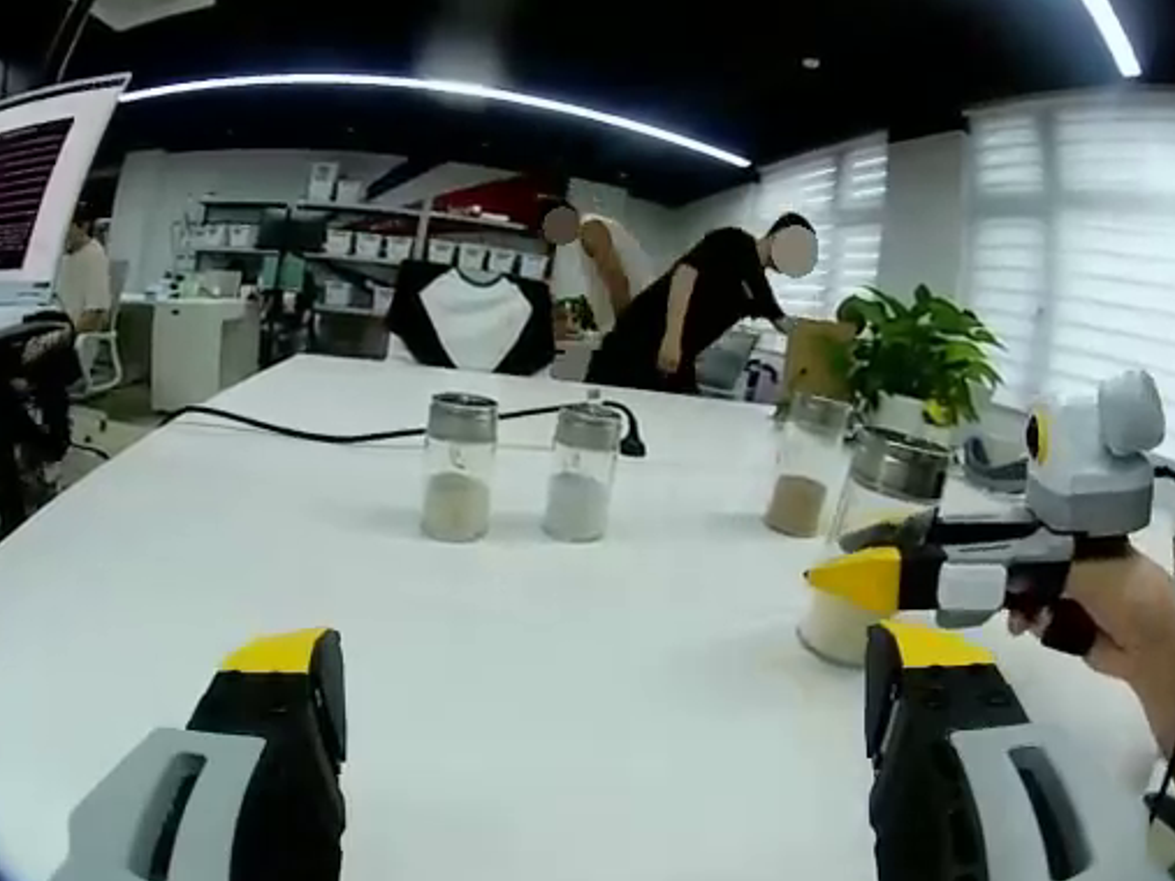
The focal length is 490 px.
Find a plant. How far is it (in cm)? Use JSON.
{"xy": [921, 348], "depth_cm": 79.7}
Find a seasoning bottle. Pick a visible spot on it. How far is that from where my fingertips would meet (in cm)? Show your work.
Where the fingertips would meet: at (600, 609), depth ≈ 12.4 cm
Seasoning bottle: at (462, 418), depth ≈ 28.2 cm
Forward = object depth - fingertip depth = 28.2 - 12.4 = 15.8 cm
Right of the fingertips ≈ -8.5 cm
Down from the fingertips ≈ -5.2 cm
Straight-line distance = √(forward² + right² + down²) = √(15.8² + (-8.5)² + (-5.2)²) = 18.7 cm
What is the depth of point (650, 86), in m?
3.044
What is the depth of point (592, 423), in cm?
31.9
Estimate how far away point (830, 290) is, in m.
3.070
